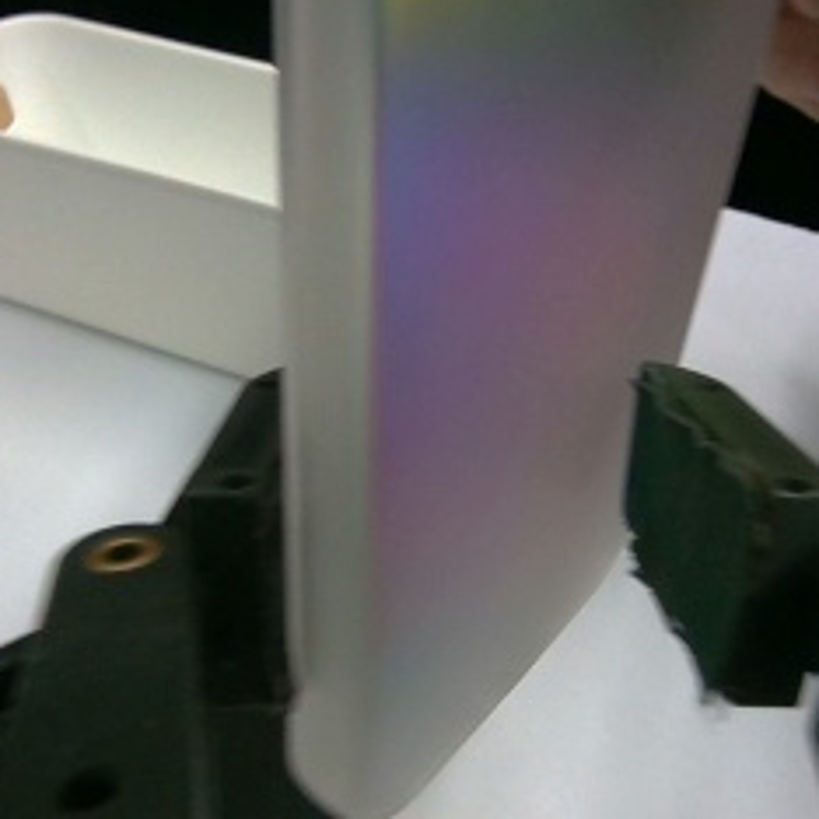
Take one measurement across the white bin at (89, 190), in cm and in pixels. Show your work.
True span ≈ 12.8 cm
Edge pixels: (54, 313), (120, 30)
Apparent span = √((120 − 54)² + (313 − 30)²) = 291 px
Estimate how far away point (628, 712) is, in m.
0.237
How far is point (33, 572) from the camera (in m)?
0.255
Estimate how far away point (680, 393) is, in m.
0.102
